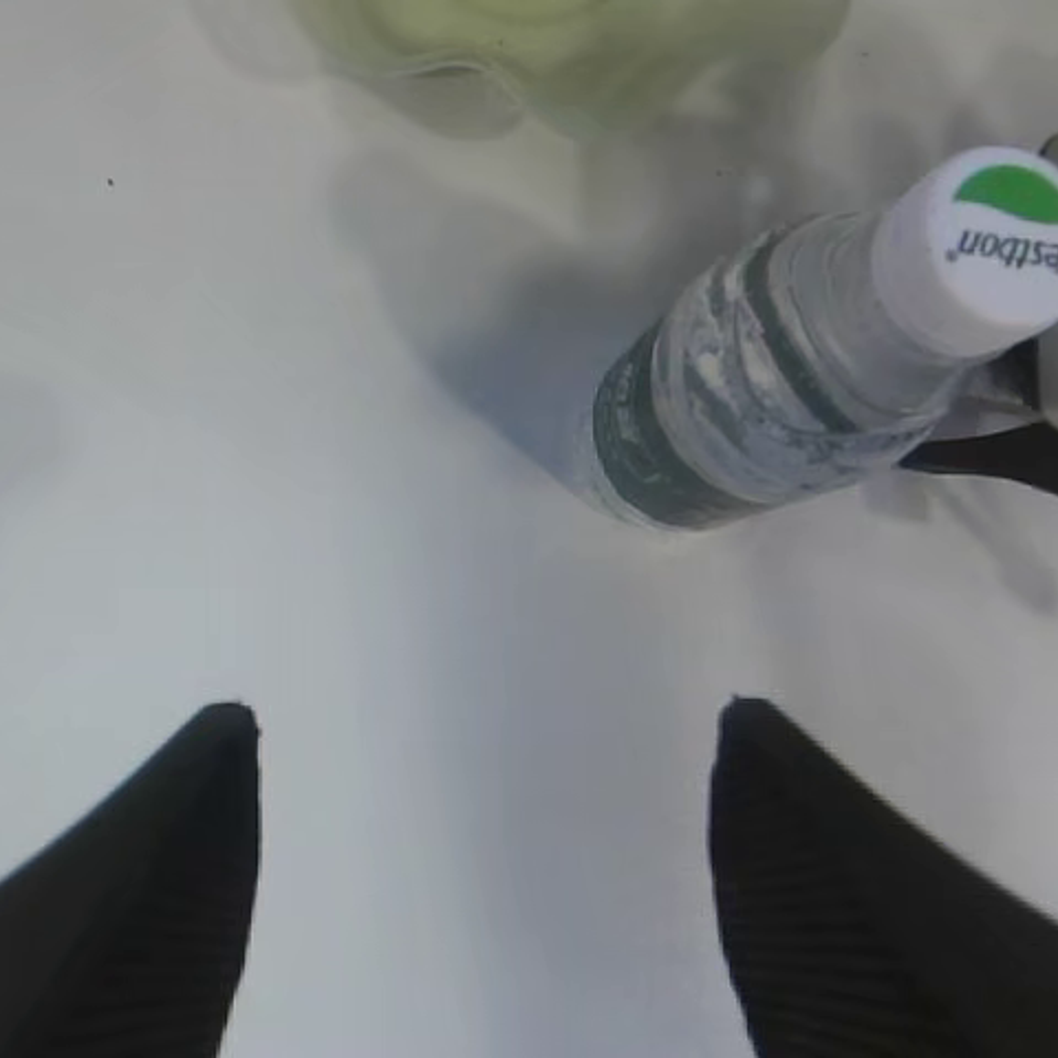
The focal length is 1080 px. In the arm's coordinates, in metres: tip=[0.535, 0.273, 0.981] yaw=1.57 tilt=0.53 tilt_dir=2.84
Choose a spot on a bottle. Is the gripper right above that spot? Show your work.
Bottle: pixel (799, 364)
Going straight down, the gripper lands at: (357, 694)
Offset right in the picture ≈ 0.076 m
Offset up in the picture ≈ 0.071 m
Picture right, in the arm's axes = (cos(yaw), sin(yaw)) = (cos(1.57), sin(1.57)) = (0.001, 1.000)
Picture up, in the arm's axes = (-sin(yaw), cos(yaw)) = (-1.000, 0.001)
Move = offset right × picture right + offset up × picture up = 0.076 × (0.001, 1.000) + 0.071 × (-1.000, 0.001) = (-0.071, 0.076) m
Goal = tip + move = (0.535, 0.273) + (-0.071, 0.076) = (0.464, 0.349) m
Distance to move = √((-0.071)² + 0.076²) = 0.104 m
Lined up (within 0.02 m)? 0.104 ≥ 0.02, so no
